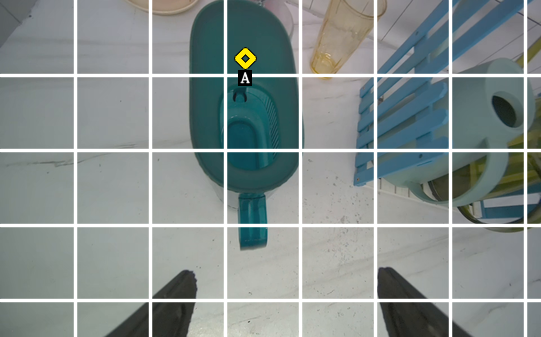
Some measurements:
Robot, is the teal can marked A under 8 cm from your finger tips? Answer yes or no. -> No
